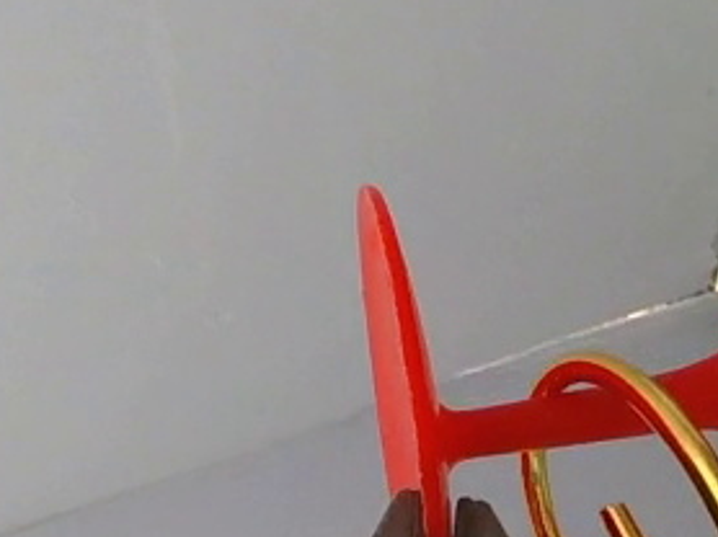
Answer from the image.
30 cm — is the spot at [592, 424] closer than that to the camera?
(a) No (b) Yes
(b) Yes
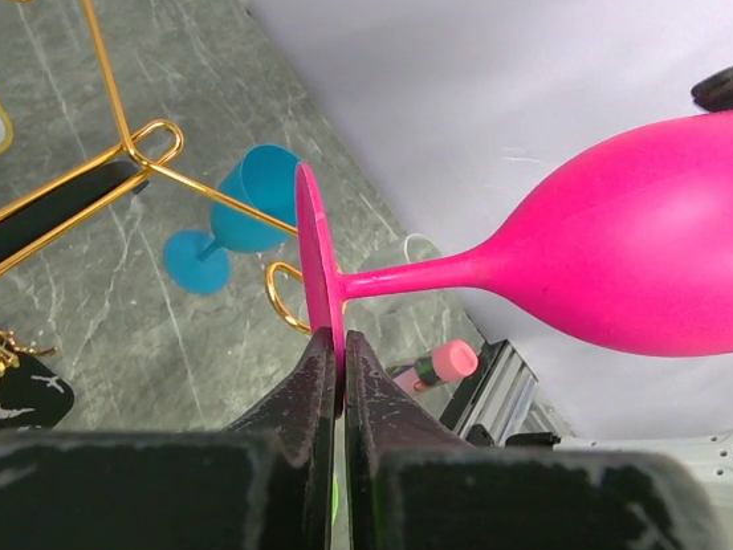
40 cm — is the spot at [483, 424] closer than that to the camera?
(a) No (b) Yes
(a) No
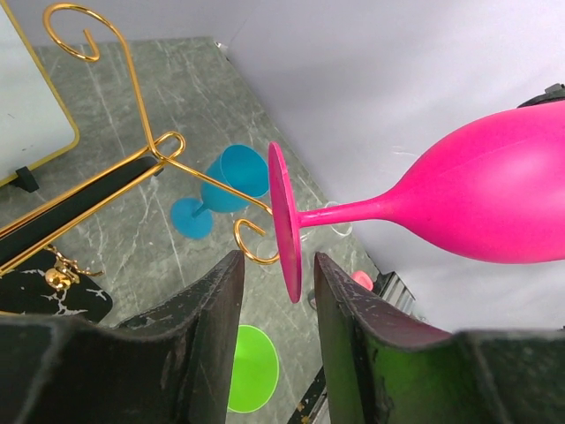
31 cm — is the spot at [439, 80] closer than that to the camera?
(a) Yes (b) No
(b) No
